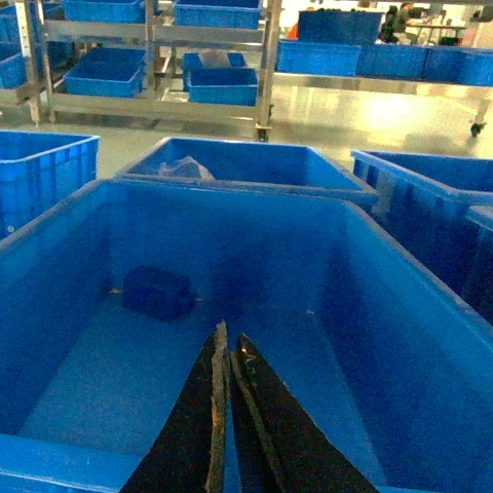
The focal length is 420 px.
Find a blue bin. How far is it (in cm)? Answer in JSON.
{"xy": [276, 168], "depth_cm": 96.3}
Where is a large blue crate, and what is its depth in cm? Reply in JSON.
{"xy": [36, 168], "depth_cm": 68.6}
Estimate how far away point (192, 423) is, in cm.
7.0
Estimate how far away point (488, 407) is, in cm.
22.1
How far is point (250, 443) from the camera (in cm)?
7.5
